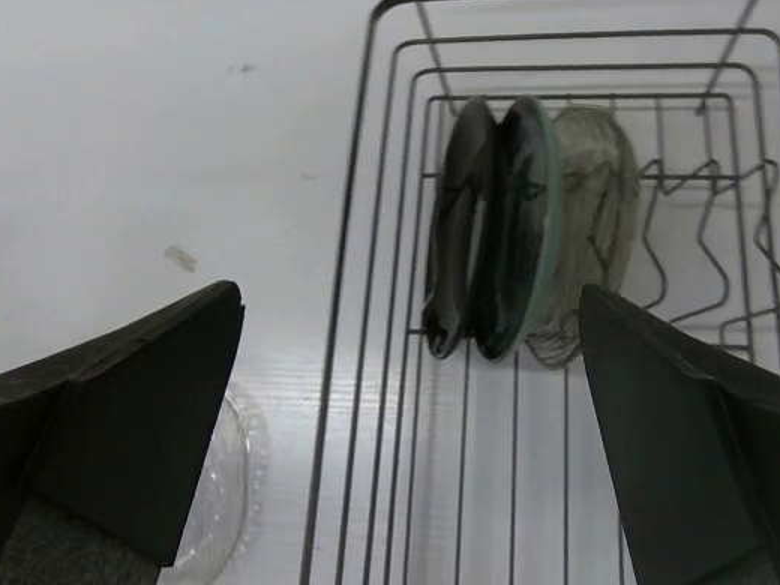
Lateral shift needed to align the end effector with the dish rack near (x=462, y=465)?
[a] 26 millimetres left
[b] 26 millimetres right

b

Estimate how much forward motion is left before the fingertips come level with the dish rack near (x=462, y=465).
[a] 39 millimetres
[b] 17 millimetres
[c] 26 millimetres

a

